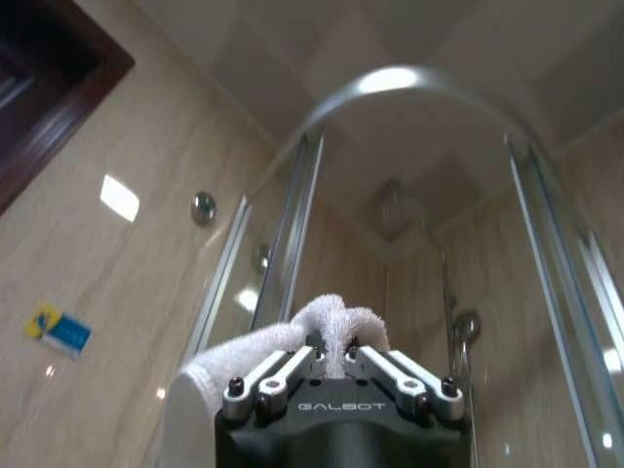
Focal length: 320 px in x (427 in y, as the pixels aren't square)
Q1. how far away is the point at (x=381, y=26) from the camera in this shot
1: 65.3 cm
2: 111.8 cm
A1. 2

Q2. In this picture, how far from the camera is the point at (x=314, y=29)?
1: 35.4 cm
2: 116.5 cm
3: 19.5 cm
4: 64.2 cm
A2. 2

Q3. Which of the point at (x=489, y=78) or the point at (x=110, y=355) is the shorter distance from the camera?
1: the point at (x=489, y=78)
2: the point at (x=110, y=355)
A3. 2

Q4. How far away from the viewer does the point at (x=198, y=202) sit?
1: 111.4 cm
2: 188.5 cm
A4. 1

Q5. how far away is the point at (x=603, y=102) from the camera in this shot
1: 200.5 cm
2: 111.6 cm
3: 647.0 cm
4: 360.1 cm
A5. 2

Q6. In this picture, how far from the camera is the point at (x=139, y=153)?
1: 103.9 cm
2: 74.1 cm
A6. 1

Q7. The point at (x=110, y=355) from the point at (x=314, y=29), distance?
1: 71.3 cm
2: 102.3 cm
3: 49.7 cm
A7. 2

